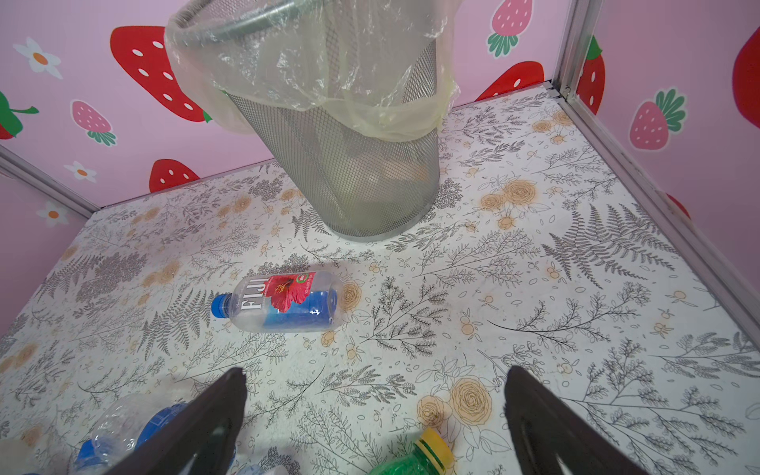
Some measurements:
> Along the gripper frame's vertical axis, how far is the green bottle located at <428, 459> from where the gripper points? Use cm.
17.5 down
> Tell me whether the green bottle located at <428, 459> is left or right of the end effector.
right
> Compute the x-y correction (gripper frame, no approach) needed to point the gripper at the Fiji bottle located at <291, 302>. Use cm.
9.9 to the left; 11.7 down
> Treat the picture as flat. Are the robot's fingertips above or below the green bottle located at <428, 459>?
above
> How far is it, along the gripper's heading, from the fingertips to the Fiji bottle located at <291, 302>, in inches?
7.1
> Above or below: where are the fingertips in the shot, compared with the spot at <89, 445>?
above
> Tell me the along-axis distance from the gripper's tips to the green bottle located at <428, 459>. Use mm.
61
